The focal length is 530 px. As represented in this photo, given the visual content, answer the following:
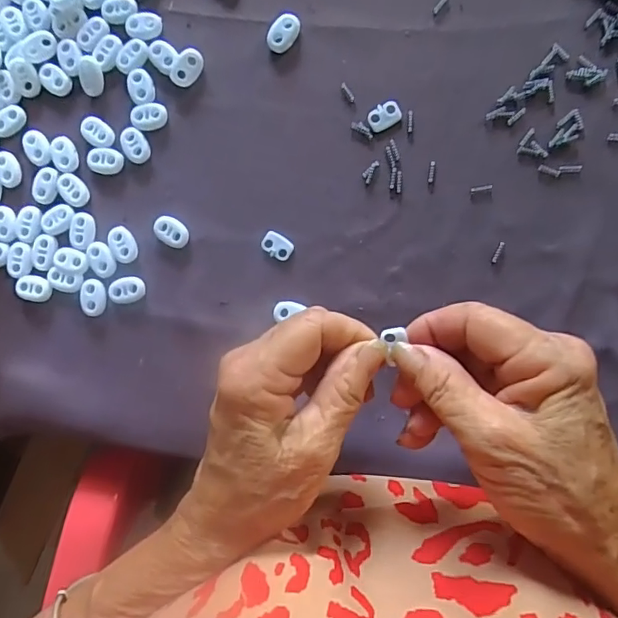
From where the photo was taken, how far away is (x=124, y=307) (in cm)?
32.4

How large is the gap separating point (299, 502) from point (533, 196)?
20.6 centimetres

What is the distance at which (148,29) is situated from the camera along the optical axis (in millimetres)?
317

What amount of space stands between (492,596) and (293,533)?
9.2 cm

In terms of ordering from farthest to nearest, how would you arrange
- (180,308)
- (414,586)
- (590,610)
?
(180,308) → (414,586) → (590,610)

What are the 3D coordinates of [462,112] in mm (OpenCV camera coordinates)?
(87, -112, 298)

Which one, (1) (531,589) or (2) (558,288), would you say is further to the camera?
(2) (558,288)

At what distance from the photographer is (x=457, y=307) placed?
227 mm

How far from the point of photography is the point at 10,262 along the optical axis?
32.6 centimetres

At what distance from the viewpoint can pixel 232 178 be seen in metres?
0.320

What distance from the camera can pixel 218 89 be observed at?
319 millimetres

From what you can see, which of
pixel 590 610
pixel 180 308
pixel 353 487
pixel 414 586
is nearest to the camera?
pixel 590 610

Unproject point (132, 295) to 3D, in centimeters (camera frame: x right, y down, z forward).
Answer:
(-10.7, -0.8, 31.9)

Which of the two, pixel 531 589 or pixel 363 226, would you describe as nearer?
pixel 531 589

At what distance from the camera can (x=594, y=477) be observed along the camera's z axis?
190 millimetres

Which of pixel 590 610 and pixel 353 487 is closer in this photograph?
pixel 590 610

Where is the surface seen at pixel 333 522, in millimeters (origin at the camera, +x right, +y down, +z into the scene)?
(12, 106, 261)

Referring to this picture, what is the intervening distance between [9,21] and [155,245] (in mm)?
168

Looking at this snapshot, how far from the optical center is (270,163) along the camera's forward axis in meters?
0.318

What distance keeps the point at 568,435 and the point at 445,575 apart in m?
0.087

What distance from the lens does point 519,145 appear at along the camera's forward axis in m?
0.293

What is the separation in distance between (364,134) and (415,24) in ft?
0.223

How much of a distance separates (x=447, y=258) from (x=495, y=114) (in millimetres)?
84
